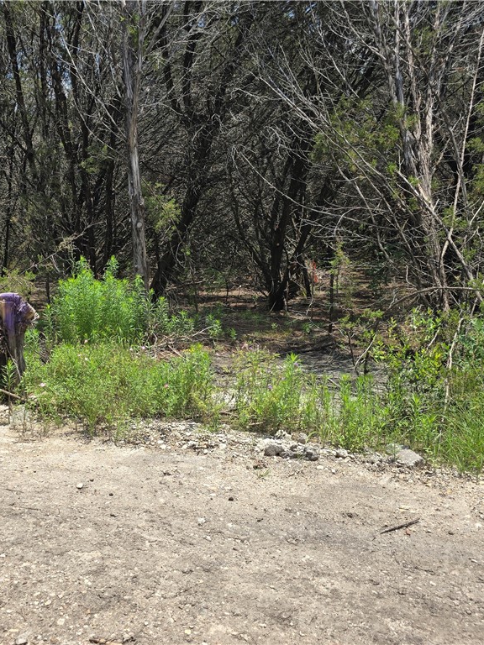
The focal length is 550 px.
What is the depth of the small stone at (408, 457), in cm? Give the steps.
Edges: (394, 454), (423, 463)
Actual size ≈ 21.8 cm
Apparent size = √((423 - 394)² + (463 - 454)²) = 30 px
Depth = focal length · actual size / apparent size = 550 · 21.8 / 30 = 399.7 cm
